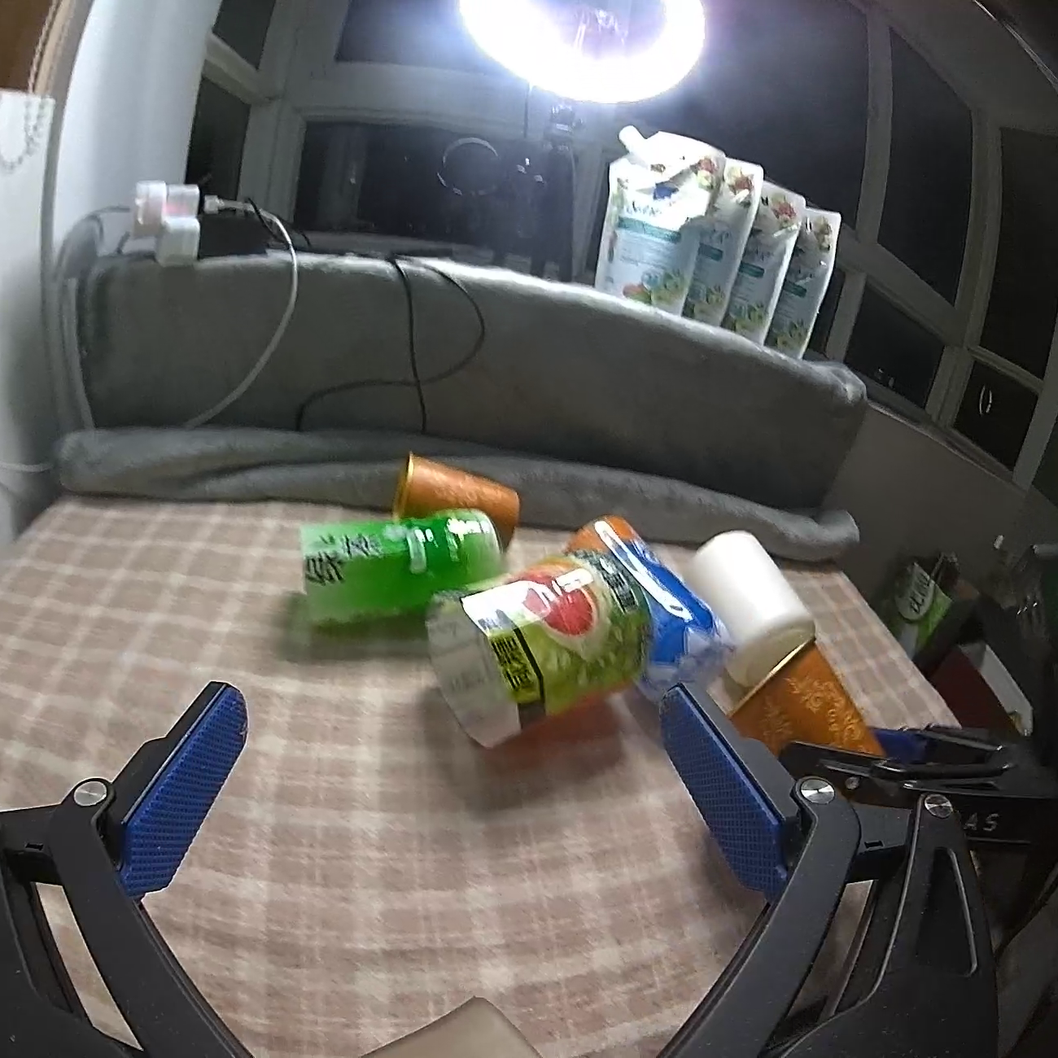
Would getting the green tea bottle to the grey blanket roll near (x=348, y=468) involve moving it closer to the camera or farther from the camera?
farther

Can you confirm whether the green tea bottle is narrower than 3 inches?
yes

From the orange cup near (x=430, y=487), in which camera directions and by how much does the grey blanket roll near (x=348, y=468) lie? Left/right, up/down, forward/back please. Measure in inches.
2.7 inches to the left, 0.9 inches up and 2.3 inches forward

